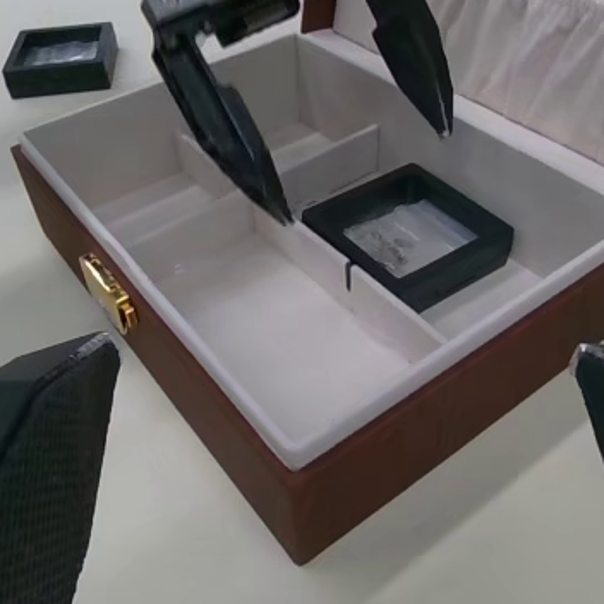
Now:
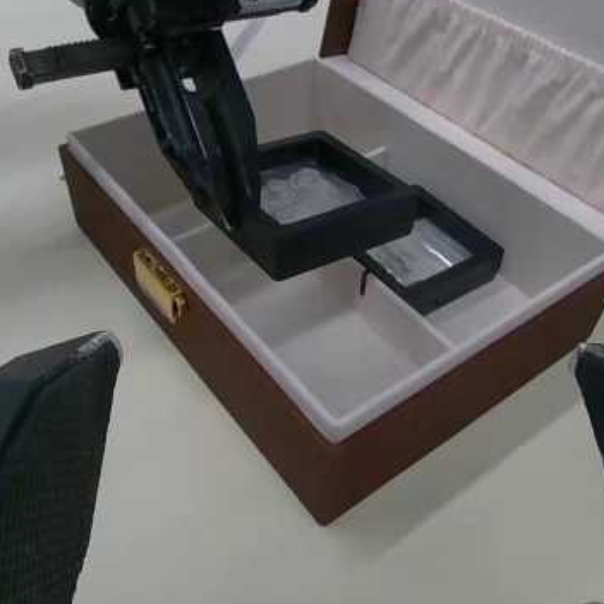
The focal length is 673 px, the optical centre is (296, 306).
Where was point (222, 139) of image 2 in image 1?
moved
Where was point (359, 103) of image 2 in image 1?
[345, 78]
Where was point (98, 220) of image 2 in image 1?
[53, 225]
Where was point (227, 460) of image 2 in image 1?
[191, 490]
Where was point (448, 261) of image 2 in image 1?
[450, 246]
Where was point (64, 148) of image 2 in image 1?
[16, 149]
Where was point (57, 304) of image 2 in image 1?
[15, 320]
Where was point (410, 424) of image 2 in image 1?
[396, 441]
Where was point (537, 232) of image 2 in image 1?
[550, 205]
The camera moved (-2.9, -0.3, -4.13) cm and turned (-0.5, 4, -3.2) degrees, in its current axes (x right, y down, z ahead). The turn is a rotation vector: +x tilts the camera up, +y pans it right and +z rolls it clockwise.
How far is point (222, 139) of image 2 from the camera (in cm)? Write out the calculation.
Same point in image 1: it moved, so can't triangulate
Depth ≈ 26.6 cm
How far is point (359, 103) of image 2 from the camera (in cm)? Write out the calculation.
Same point in image 1: (345, 78)
Lens distortion: small
Corrected for the turn = (345, 78) rotated by (0.5, -4, 3.2) degrees = (311, 74)
Shift in x = 311 − 359 = -48 px
Pixels from centre = 311 − 296 = 15 px
Depth = (focal length × move right − pixels from centre × move ahead) ÷ shift = (673 × (-2.9) − 15 × (-4.13)) ÷ (-48) = (-1951.7 − (-61.95)) ÷ (-48) = -1889.75 ÷ (-48) = 39.4 cm
